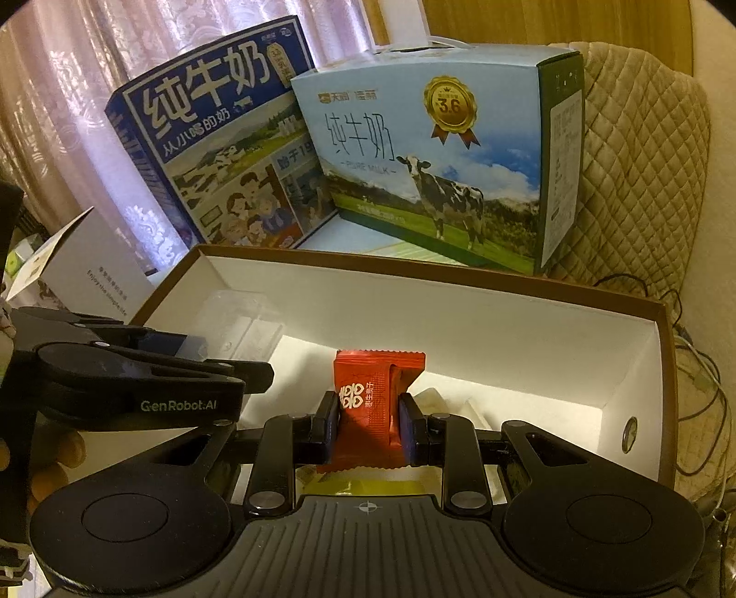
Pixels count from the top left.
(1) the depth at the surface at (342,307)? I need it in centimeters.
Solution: That's 24.5 cm.
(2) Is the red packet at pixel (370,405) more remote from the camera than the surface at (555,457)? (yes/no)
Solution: Yes.
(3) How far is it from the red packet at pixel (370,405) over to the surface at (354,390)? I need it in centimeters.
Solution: The distance is about 0.9 cm.
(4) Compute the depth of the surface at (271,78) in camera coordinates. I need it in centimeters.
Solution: 29.7 cm, roughly.
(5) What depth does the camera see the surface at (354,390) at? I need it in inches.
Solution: Maybe 5.4 in.
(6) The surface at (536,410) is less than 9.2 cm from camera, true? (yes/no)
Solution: No.
